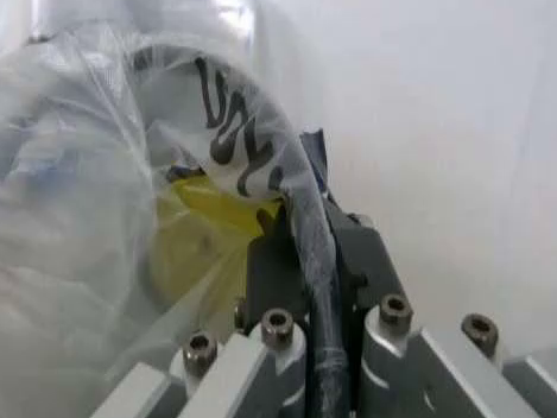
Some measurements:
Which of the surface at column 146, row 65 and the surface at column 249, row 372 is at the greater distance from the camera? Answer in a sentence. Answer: Given the surface at column 146, row 65 and the surface at column 249, row 372, the farther one from the lens is the surface at column 146, row 65.
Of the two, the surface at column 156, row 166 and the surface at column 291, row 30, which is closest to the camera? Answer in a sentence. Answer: Measured from the camera, the closer of the surface at column 156, row 166 and the surface at column 291, row 30 is the surface at column 156, row 166.
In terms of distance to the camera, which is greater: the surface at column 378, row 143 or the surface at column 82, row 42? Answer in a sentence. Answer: Of the surface at column 378, row 143 and the surface at column 82, row 42, the more remote from the camera is the surface at column 378, row 143.
